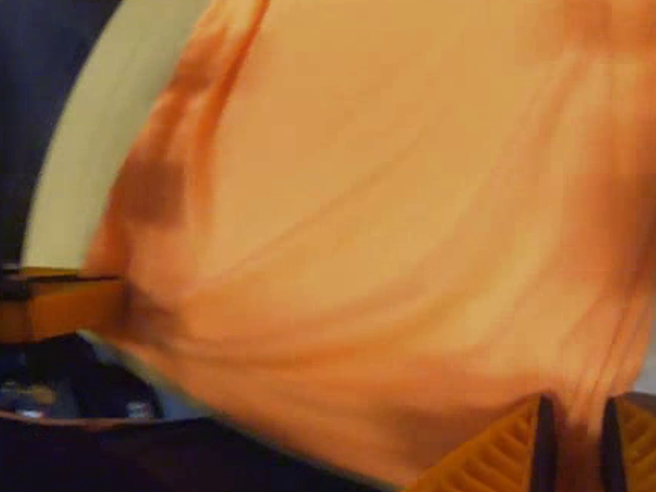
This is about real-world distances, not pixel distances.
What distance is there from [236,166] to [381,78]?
86 mm

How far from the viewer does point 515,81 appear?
6.07 inches

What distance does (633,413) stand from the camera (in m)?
0.105

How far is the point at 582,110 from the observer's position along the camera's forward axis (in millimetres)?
136

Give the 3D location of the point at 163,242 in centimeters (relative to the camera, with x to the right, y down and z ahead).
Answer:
(-9.2, 0.0, 25.8)

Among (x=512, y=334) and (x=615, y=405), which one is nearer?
(x=615, y=405)

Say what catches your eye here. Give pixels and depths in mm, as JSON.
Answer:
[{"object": "shirt", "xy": [411, 110], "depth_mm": 179}]

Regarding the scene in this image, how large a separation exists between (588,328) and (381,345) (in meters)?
0.071

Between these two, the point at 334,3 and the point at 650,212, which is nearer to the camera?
the point at 650,212

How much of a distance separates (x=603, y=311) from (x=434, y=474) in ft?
0.235

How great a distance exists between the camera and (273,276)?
0.202 m

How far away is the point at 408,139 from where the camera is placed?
0.177m

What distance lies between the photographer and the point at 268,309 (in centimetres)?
19.9

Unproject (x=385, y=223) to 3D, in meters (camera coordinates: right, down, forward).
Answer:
(0.021, -0.009, 0.175)

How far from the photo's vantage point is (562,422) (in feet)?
0.407

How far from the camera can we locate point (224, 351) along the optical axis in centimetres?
21.5

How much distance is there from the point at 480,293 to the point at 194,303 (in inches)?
5.65

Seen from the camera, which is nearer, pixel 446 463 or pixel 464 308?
pixel 446 463
